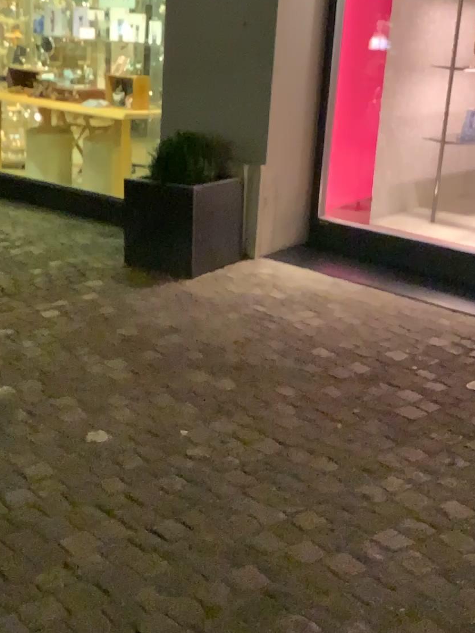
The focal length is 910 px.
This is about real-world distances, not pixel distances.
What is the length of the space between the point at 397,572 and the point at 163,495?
738 mm

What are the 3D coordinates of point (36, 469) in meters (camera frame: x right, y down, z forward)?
(-0.64, 0.48, 2.90)

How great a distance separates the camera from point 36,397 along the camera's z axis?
3.41 metres

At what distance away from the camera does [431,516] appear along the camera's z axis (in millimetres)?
2748

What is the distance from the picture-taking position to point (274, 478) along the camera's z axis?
2932 mm

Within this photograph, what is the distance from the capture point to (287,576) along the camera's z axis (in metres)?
2.43

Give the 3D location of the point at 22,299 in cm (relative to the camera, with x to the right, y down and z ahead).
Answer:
(-106, -8, 447)

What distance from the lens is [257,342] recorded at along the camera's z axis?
13.5 ft

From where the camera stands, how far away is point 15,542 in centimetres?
251

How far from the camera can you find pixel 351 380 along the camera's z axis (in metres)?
3.74

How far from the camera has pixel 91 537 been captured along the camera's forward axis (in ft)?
8.39

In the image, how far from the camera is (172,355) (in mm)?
3900

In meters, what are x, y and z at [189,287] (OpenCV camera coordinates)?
(-0.26, -0.16, 4.91)
